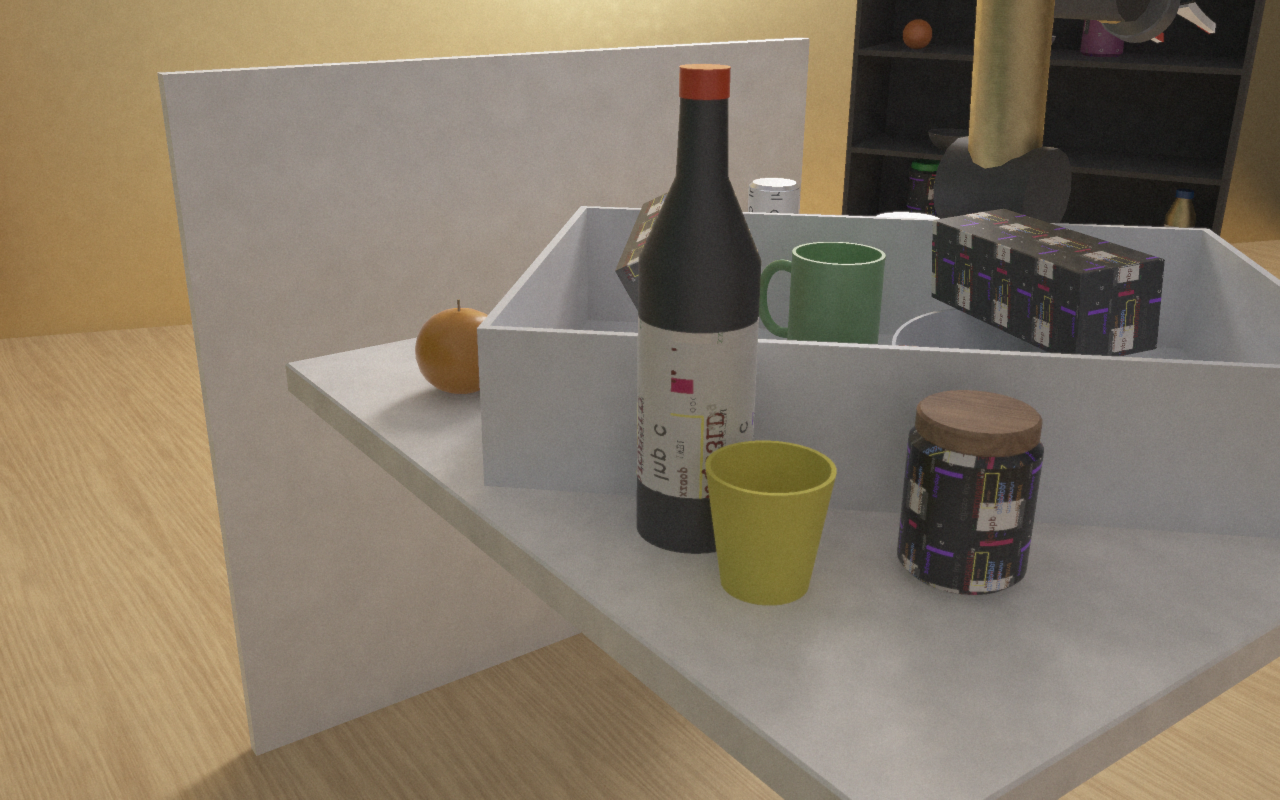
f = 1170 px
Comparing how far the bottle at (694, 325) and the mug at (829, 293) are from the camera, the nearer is the bottle.
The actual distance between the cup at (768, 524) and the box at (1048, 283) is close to 358mm.
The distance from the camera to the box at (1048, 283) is 886mm.
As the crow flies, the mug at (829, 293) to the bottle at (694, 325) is 344mm.
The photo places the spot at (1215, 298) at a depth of 1054mm.
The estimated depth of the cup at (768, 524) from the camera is 669mm.
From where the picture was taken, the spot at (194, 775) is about 1459mm away.
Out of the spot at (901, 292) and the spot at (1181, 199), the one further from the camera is the spot at (1181, 199).
